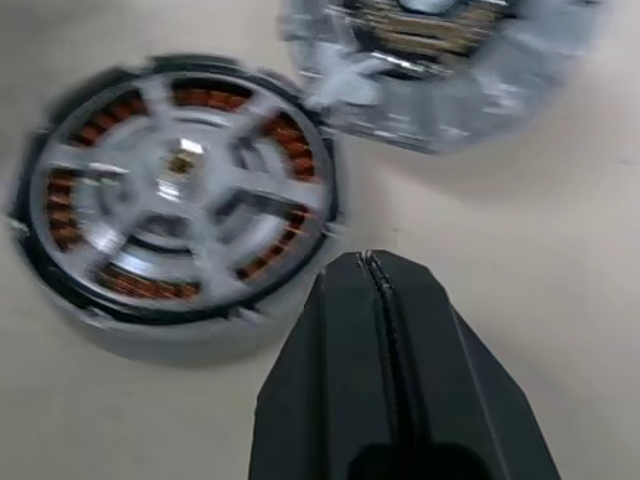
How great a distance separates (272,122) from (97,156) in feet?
0.166

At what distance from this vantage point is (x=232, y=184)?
0.157 m

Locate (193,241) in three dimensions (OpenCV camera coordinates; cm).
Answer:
(-3.3, 0.0, 15.2)

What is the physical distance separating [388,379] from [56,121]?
13.4 centimetres

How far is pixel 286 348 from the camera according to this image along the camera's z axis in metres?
0.075

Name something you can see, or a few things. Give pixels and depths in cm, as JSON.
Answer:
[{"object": "motor housing", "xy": [173, 328], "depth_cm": 14.8}, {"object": "spoked rotor", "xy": [179, 182], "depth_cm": 15.8}]

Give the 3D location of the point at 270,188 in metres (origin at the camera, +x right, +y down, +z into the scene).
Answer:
(-0.013, -0.014, 0.157)

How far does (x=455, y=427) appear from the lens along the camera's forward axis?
6.2 cm

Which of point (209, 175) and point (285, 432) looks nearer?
point (285, 432)

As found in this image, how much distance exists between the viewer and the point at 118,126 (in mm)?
165

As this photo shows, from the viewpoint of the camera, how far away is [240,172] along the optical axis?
0.159 m

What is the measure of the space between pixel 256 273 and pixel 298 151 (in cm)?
3.7

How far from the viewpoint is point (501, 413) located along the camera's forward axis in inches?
2.52

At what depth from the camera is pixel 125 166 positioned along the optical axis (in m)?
0.159

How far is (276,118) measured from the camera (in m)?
0.168

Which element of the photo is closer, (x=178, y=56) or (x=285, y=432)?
(x=285, y=432)

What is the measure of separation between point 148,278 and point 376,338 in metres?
0.095
